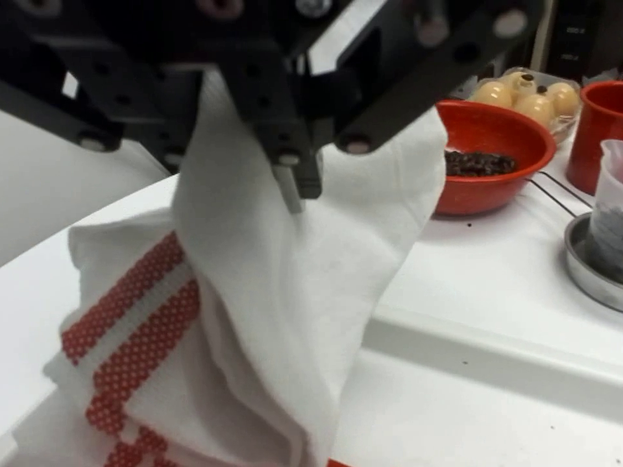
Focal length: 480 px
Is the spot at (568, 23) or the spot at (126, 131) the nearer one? The nearer one is the spot at (126, 131).
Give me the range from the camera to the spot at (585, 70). 185.7 cm or so.
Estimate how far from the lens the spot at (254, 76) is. 9.1 cm.
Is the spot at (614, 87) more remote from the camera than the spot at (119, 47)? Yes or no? Yes
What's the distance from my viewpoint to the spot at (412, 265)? The depth is 35.2 cm.
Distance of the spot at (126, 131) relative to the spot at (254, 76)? It's about 5.3 cm.
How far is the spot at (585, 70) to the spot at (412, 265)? Around 195.4 cm, point to point.
